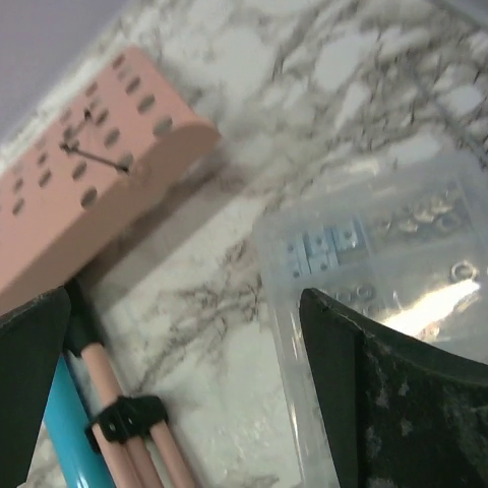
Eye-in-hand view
Along the gripper's forward direction, how far do the fingertips have left to the black clamp at pixel (127, 419) in meters?
~0.008 metres
what's the side-to-side gap from the fingers to the blue tube at pixel (84, 470)
Answer in meters.
0.081 metres to the left
am i left of the black clamp at pixel (127, 419)
Write 1 for yes and 0 for no.
0
